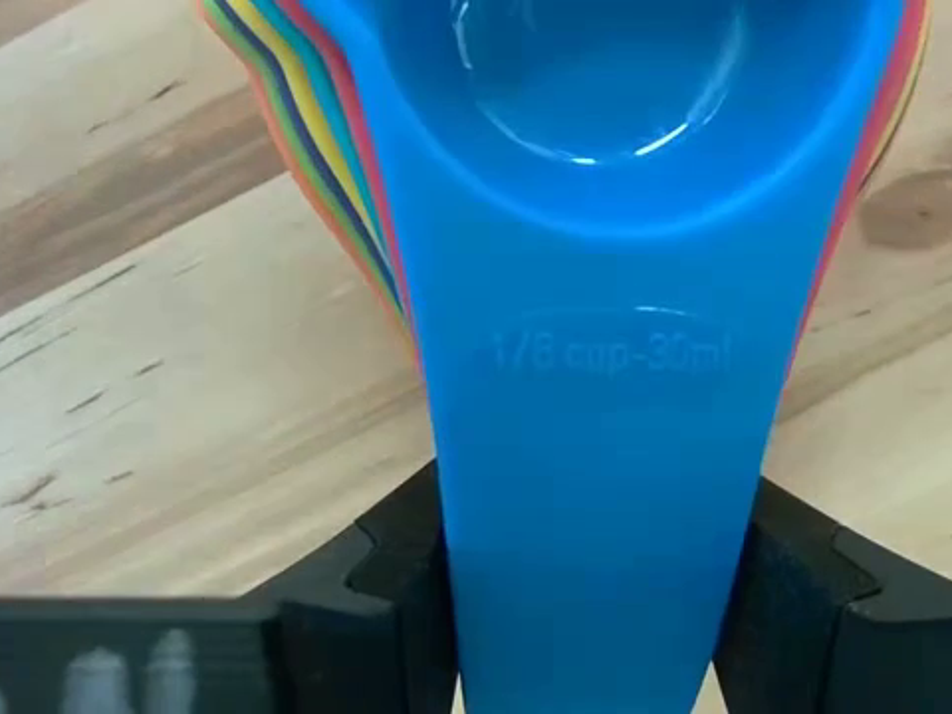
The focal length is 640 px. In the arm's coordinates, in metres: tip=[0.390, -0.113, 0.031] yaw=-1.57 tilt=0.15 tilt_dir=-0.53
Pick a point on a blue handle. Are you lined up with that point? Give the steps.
Blue handle: at (601, 498)
Going straight down, the gripper lands at: (585, 473)
Offset right in the image ~ -0.004 m
Offset up in the image ~ 0.014 m, after correcting for the viewing angle (in raw pixels, the point is below the landing spot)
Image right, in the arm's axes = (cos(yaw), sin(yaw)) = (cos(-1.57), sin(-1.57)) = (0.001, -1.000)
Image up, in the arm's axes = (-sin(yaw), cos(yaw)) = (1.000, 0.001)
Move = offset right * image right + offset up * image up = -0.004 * (0.001, -1.000) + 0.014 * (1.000, 0.001) = (0.014, 0.004) m
Goal = tip + move = (0.390, -0.113) + (0.014, 0.004) = (0.404, -0.109) m
Length of the move = sqrt(0.014**2 + 0.004**2) = 0.015 m
Lined up (within 0.02 m)? 0.015 < 0.02, so yes
